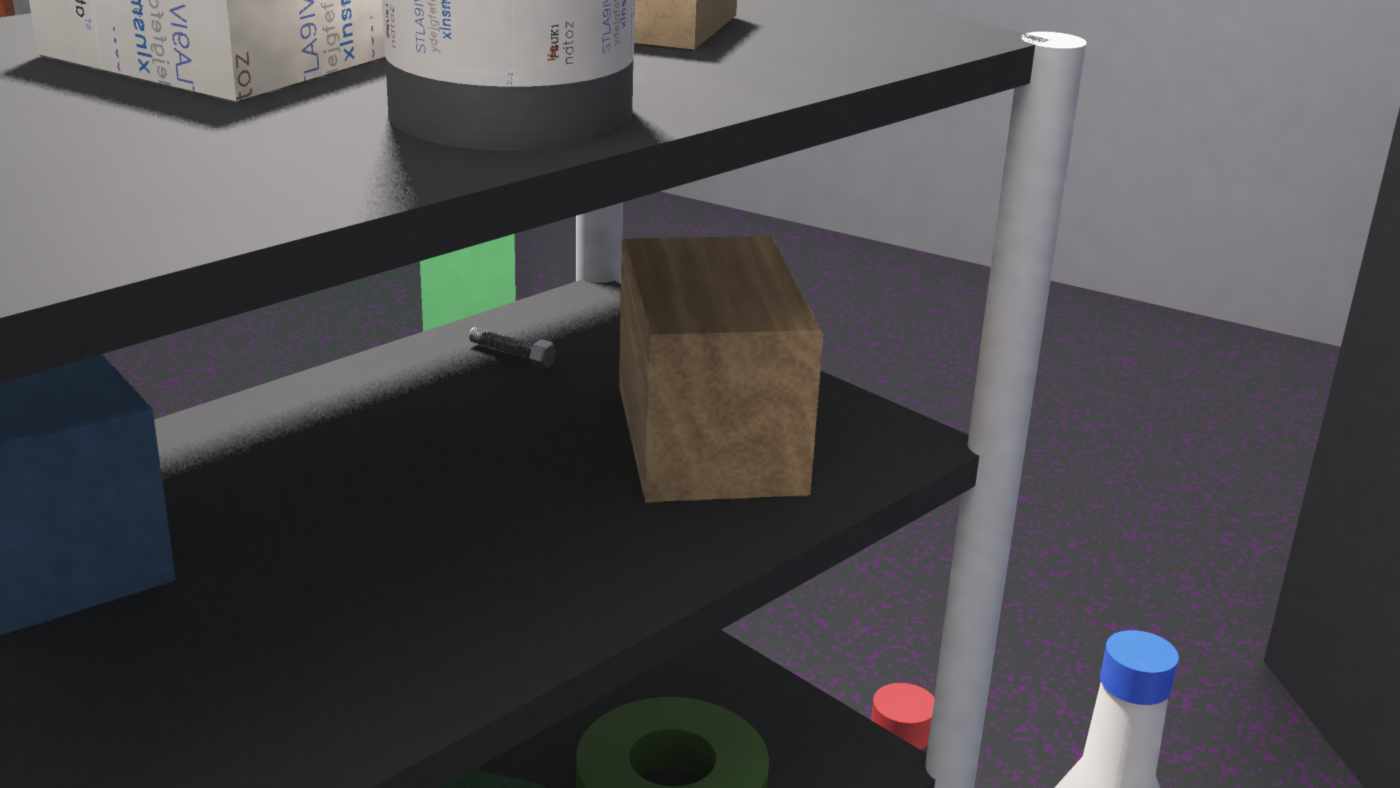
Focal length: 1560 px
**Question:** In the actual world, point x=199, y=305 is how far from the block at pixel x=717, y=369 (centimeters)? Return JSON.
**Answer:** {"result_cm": 20.9}

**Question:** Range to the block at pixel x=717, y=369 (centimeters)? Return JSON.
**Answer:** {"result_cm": 47.6}

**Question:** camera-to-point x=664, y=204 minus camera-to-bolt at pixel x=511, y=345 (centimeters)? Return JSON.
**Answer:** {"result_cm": 352.2}

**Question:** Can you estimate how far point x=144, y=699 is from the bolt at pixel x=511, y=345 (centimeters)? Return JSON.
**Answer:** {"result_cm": 22.0}

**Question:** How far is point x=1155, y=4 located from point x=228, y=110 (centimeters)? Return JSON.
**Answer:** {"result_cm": 328.0}

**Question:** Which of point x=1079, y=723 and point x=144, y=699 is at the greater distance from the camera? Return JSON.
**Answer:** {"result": "point x=1079, y=723"}

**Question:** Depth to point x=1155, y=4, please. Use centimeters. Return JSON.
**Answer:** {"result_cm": 336.8}

